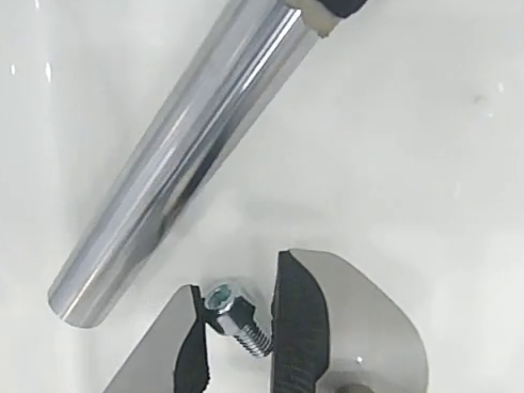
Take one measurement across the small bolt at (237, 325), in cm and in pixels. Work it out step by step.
Actual size ≈ 2.0 cm
Endpoints: (220, 282), (248, 353)
Apparent size = √((248 - 220)² + (353 - 282)²) = 76 px
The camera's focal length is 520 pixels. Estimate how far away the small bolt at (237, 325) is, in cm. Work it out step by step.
Distance from the camera = focal length × actual size / apparent size = 520 × 2.0 / 76 = 13.7 cm
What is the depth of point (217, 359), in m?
0.153
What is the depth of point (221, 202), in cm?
12.3
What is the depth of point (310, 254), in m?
0.122
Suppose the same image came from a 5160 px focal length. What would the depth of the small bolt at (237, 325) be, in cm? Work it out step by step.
Distance from the camera = focal length × actual size / apparent size = 5160 × 2.0 / 76 = 135.8 cm
